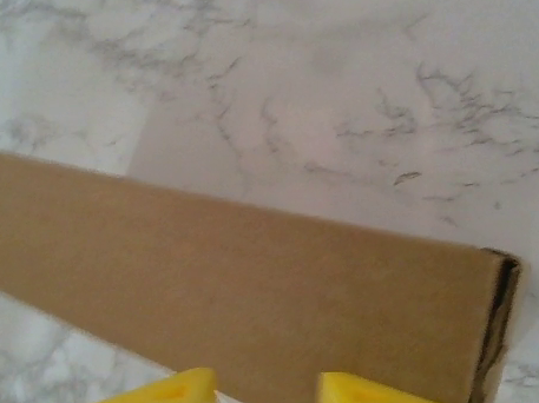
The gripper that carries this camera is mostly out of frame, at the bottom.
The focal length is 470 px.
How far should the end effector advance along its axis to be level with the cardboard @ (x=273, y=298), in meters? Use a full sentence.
The fingertips would draw level with the cardboard @ (x=273, y=298) after a forward move of 0.021 m.
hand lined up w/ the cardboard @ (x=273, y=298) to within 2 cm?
Yes
